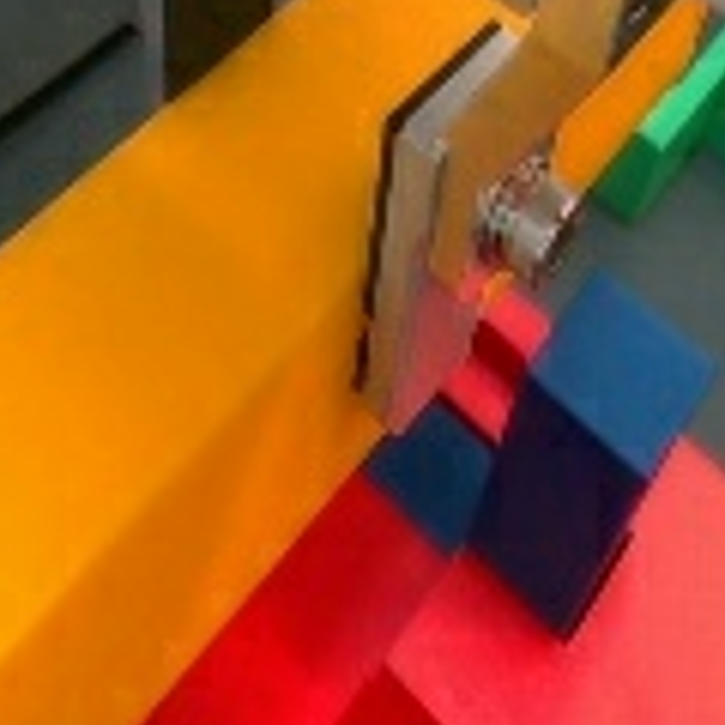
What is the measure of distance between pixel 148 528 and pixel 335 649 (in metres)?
0.14

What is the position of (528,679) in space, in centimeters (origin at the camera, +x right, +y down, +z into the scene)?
(3.9, 5.7, 23.0)

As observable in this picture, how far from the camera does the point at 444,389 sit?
11.07 inches

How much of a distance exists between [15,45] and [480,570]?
0.807 feet

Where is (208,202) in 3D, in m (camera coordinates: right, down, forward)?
(-0.021, -0.016, 0.128)

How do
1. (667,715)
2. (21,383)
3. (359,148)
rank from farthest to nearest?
(667,715), (359,148), (21,383)

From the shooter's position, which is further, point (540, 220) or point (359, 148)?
point (359, 148)

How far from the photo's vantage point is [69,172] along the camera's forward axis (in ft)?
1.19

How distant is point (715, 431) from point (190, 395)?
0.27 m

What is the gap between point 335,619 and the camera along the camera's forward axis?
240mm

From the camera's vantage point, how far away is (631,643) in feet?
0.78

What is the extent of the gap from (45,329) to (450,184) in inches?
1.98

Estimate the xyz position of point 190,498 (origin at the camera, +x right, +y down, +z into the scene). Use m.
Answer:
(-0.021, 0.012, 0.113)

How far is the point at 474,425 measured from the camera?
0.28 m

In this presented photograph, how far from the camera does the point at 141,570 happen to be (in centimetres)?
11.0

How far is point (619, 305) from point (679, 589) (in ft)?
0.22

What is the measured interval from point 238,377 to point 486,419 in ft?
0.56

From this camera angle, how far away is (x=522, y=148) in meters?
0.12

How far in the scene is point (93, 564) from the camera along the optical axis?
3.98 inches

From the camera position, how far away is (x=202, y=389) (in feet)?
0.37

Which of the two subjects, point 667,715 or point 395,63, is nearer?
point 395,63

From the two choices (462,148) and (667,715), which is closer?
(462,148)

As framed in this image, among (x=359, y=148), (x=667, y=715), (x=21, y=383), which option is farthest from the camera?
(x=667, y=715)
